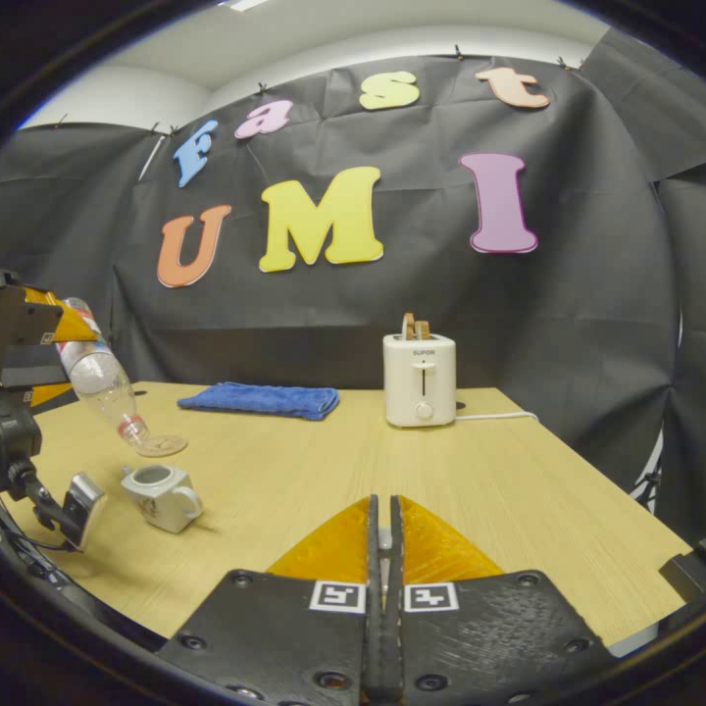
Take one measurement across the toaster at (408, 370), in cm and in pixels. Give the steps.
Actual size ≈ 11.9 cm
Edges: (383, 370), (456, 370)
Apparent size = 456 − 383 = 73 px
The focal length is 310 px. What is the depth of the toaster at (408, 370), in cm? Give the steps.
Depth = focal length × actual size ÷ apparent size = 310 × 11.9 ÷ 73 = 50.5 cm
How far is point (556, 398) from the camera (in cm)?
64.9
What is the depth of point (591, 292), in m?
0.58
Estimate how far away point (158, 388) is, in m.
0.72
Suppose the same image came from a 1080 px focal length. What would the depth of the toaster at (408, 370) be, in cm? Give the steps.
Depth = focal length × actual size ÷ apparent size = 1080 × 11.9 ÷ 73 = 176.1 cm
